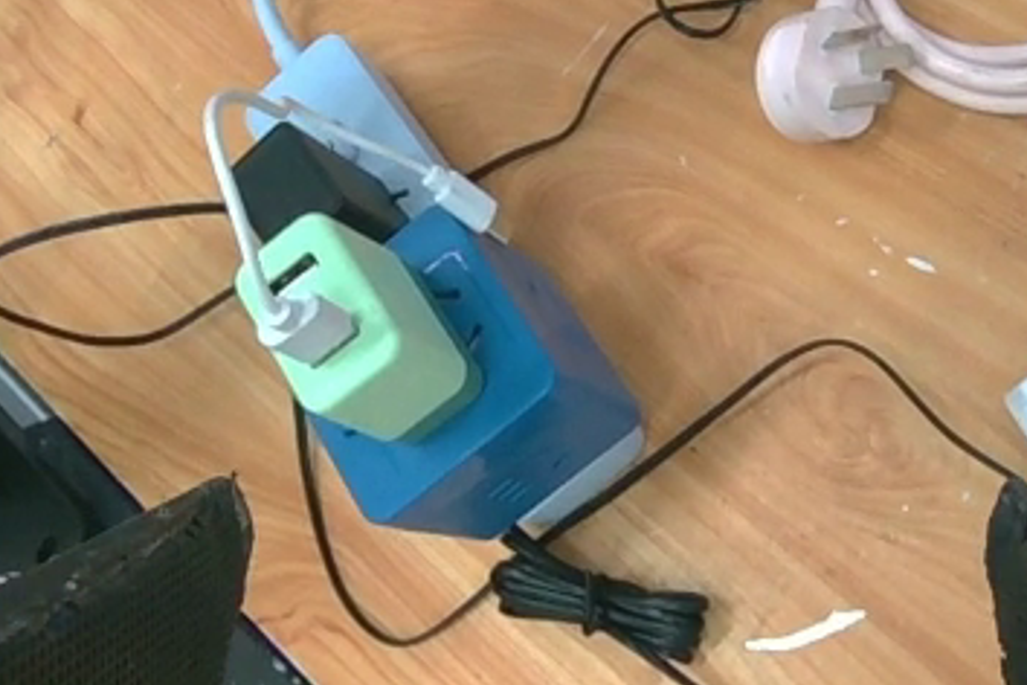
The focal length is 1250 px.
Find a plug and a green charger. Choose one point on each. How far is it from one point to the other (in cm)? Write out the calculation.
Plug: at (825, 62), depth ~ 34.1 cm
Green charger: at (390, 384), depth ~ 25.8 cm
Difference across the image ~ 13.2 cm
Depth difference = 34.1 - 25.8 = 8.3 cm
Distance = sqrt(difference across the image**2 + depth difference**2) = sqrt(13.2**2 + 8.3**2) = 15.6 cm
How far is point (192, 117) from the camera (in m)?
0.45
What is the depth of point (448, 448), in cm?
29.1
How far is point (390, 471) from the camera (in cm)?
29.3
